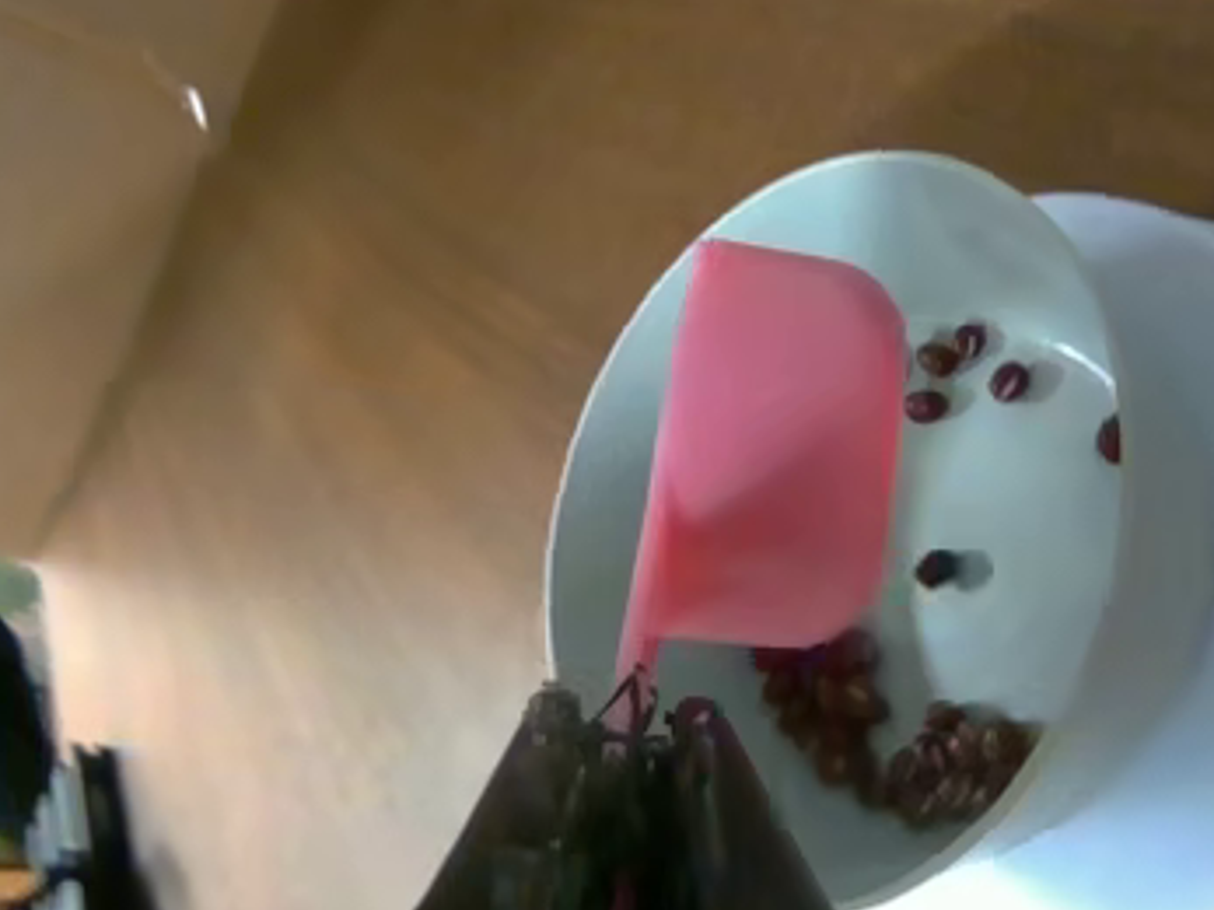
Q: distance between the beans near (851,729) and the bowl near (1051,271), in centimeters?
9.3 cm.

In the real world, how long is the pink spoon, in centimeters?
4.0 cm.

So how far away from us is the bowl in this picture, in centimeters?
16.4 cm.

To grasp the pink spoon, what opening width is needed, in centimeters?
2.4 cm.

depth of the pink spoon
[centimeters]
11.0 cm.

